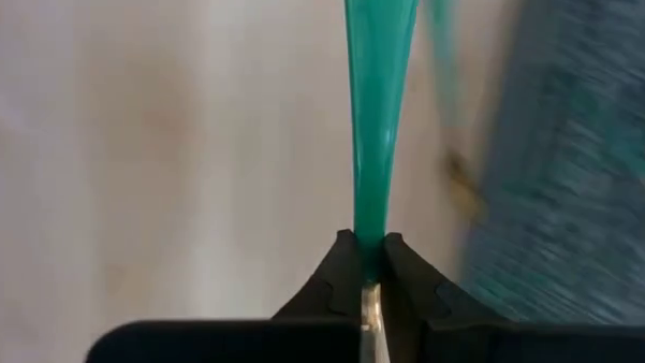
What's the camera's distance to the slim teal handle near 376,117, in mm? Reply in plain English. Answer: The distance from the camera to the slim teal handle near 376,117 is 87 millimeters.
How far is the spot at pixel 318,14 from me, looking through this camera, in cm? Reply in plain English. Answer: The spot at pixel 318,14 lies at roughly 18.8 centimeters from the camera.
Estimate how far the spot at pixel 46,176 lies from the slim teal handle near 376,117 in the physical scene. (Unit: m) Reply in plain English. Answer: In the real scene, the slim teal handle near 376,117 and the spot at pixel 46,176 are separated by 0.155 meters, point to point.
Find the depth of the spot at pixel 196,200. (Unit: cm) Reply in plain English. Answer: The camera is separated from the spot at pixel 196,200 by 18.7 centimeters.
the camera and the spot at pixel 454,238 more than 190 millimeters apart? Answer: yes
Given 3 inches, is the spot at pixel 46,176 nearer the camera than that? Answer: no
